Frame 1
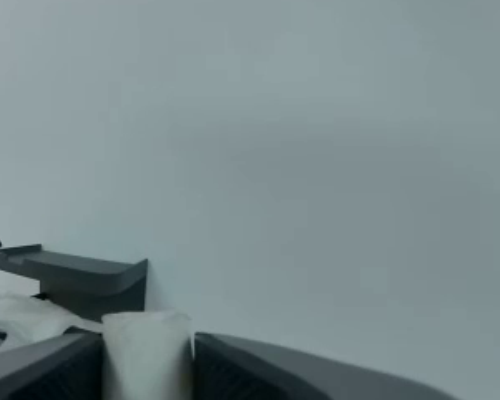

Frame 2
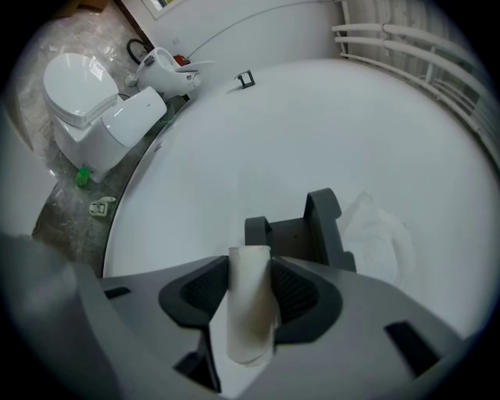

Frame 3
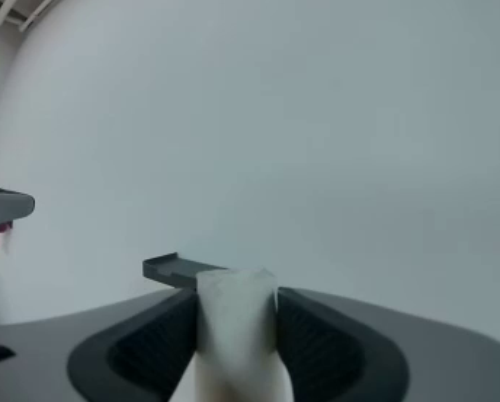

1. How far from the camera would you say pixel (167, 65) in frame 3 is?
398 mm
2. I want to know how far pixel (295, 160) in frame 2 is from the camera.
217 mm
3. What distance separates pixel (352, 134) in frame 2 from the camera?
194 mm
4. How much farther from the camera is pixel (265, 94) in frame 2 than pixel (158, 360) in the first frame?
368 mm
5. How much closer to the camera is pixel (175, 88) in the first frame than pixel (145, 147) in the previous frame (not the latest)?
585 mm
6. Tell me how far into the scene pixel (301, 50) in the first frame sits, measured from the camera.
291 mm
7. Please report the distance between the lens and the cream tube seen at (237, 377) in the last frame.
103 mm
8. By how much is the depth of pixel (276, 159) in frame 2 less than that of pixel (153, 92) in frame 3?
169 mm
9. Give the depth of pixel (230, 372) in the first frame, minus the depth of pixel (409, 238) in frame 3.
-178 mm
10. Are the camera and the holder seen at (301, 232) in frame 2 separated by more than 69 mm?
yep
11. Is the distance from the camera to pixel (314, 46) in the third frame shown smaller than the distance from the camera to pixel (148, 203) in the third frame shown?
yep
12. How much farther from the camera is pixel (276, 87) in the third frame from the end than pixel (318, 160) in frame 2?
86 mm
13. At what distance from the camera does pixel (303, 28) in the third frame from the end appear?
294 mm
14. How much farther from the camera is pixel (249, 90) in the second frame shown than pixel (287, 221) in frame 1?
307 mm
